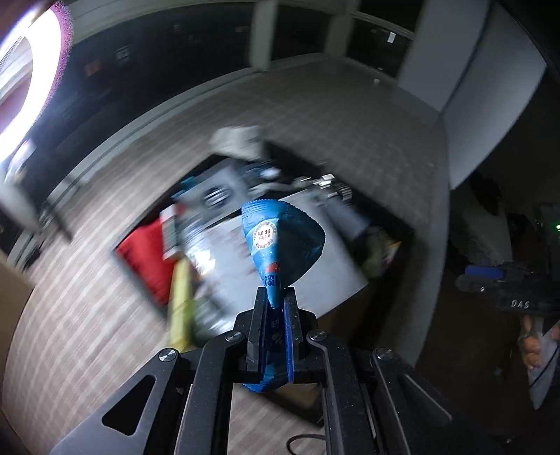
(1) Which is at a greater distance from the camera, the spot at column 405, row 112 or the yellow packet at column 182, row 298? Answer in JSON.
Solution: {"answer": "spot at column 405, row 112"}
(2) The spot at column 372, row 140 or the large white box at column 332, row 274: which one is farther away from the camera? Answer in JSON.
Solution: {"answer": "spot at column 372, row 140"}
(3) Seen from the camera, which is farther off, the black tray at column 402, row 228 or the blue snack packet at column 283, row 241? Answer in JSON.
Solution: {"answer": "black tray"}
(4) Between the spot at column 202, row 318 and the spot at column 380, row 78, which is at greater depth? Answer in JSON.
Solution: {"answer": "spot at column 380, row 78"}
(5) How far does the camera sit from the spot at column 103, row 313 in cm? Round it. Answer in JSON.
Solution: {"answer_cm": 24}
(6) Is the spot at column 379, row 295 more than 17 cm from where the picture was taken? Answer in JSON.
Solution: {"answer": true}
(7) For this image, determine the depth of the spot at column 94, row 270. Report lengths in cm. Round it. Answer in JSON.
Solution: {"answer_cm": 27}
